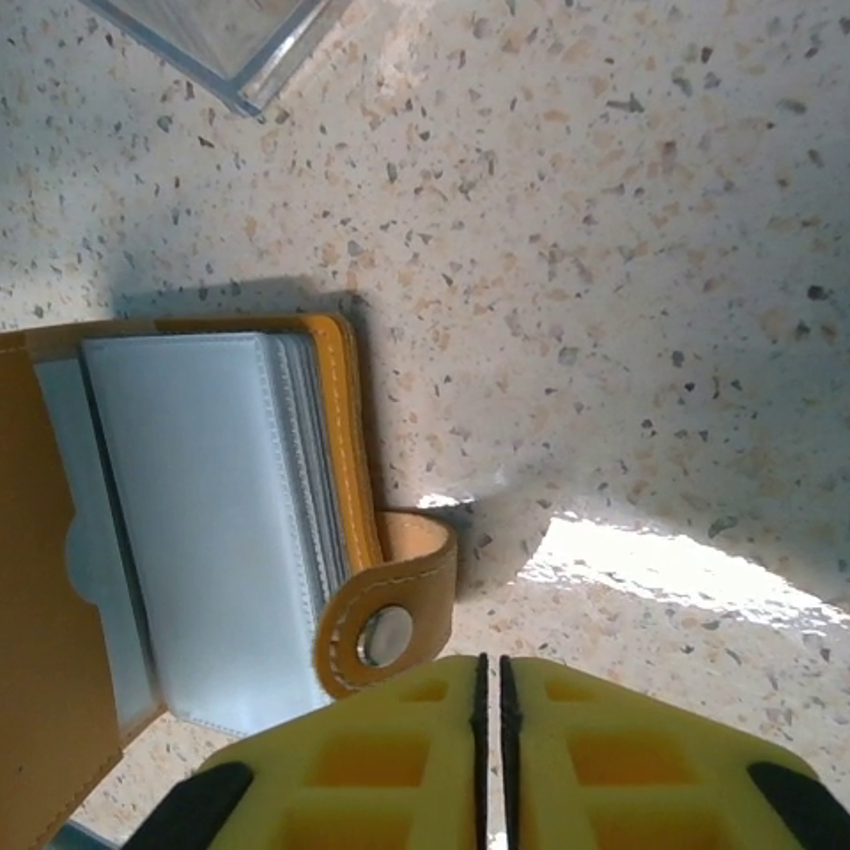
> Forward gap along the tool axis between gripper tips and the strap near (x=379, y=611)? Give it in cm.
Around 1.5 centimetres.
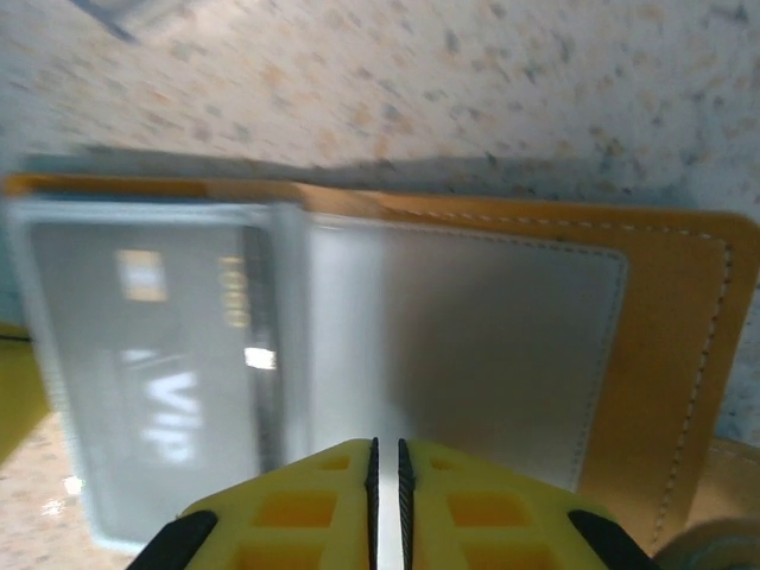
> Forward gap along the tool axis between gripper tips and the grey card marked VIP near (x=156, y=358)? Give it in cm.
Around 1.9 centimetres.
